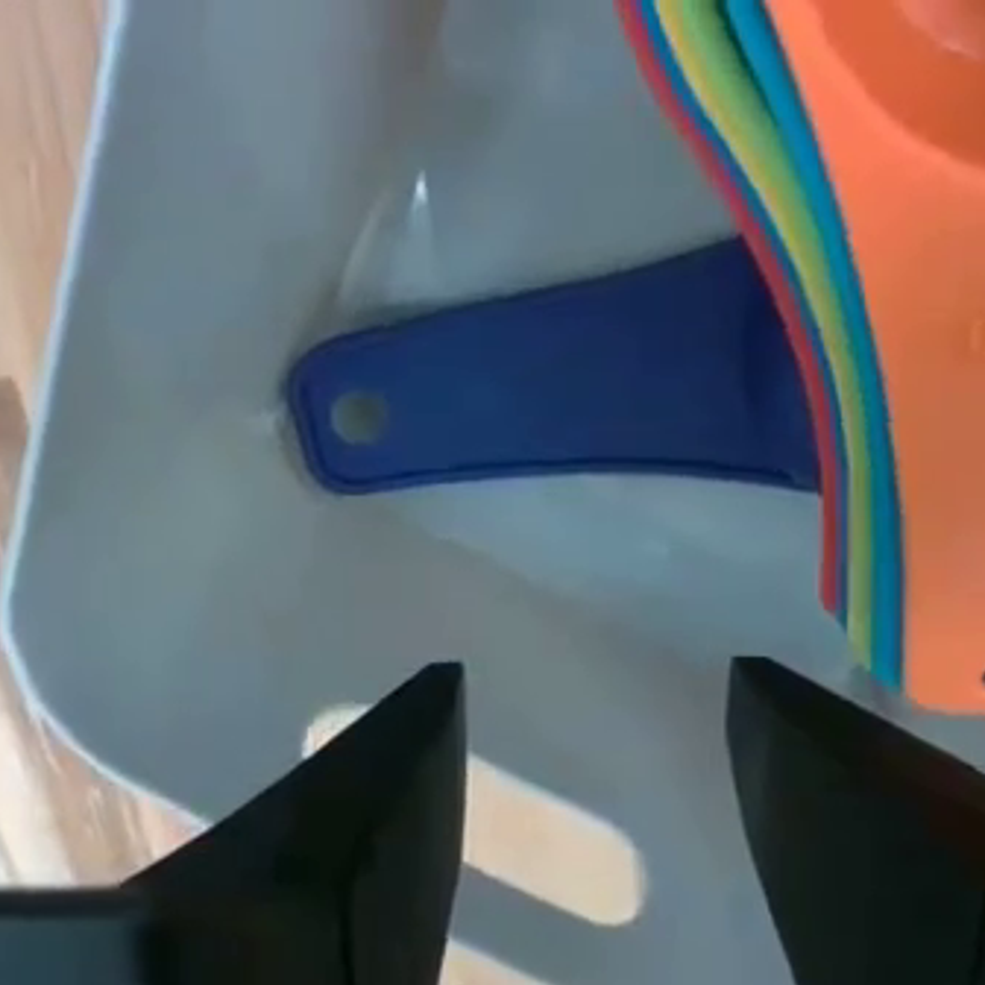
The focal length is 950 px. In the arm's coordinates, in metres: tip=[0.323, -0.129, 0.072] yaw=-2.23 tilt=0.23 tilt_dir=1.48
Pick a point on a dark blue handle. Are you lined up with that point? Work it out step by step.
Dark blue handle: pixel (622, 370)
Spot straight below the gripper: (636, 467)
Error right in the image ≈ -0.003 m
Error up in the image ≈ 0.018 m
Image right, in the arm's axes = (cos(yaw), sin(yaw)) = (cos(-2.23), sin(-2.23)) = (-0.612, -0.790)
Image up, in the arm's axes = (-sin(yaw), cos(yaw)) = (0.790, -0.612)
Move = error right × image right + error up × image up = -0.003 × (-0.612, -0.790) + 0.018 × (0.790, -0.612) = (0.016, -0.009) m
Target = tip + move = (0.323, -0.129) + (0.016, -0.009) = (0.339, -0.138) m
Length of the move = √(0.016² + (-0.009)²) = 0.018 m
Lined up (within 0.02 m)? 0.018 < 0.02, so yes
